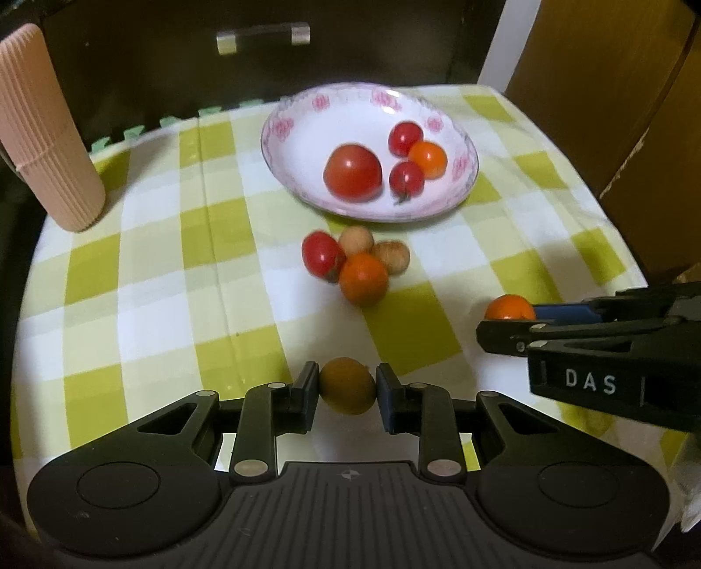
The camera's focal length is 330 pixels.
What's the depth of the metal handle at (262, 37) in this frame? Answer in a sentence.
In this image, the depth of the metal handle at (262, 37) is roughly 9in.
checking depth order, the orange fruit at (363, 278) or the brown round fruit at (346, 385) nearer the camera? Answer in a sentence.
Looking at the orange fruit at (363, 278) and the brown round fruit at (346, 385), the camera sits closer to the brown round fruit.
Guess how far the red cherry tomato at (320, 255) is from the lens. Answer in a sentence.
The red cherry tomato at (320, 255) lies at roughly 8in from the camera.
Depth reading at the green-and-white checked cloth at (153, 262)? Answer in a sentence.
The camera depth at the green-and-white checked cloth at (153, 262) is 8in.
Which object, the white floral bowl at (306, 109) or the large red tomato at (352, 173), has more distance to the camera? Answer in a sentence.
Depth comparison of the white floral bowl at (306, 109) and the large red tomato at (352, 173): the farther is the white floral bowl.
